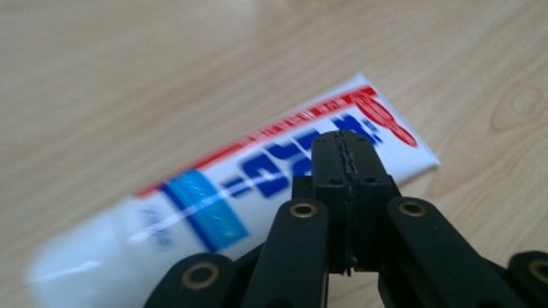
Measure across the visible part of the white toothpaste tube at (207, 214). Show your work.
Physical size ≈ 17.0 cm
Edges: (37, 300), (399, 119)
Apparent size = sqrt((399 - 37)^2 + (300 - 119)^2) = 405 px
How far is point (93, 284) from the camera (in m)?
0.107
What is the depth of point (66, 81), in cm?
16.8
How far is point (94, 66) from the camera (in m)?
0.174
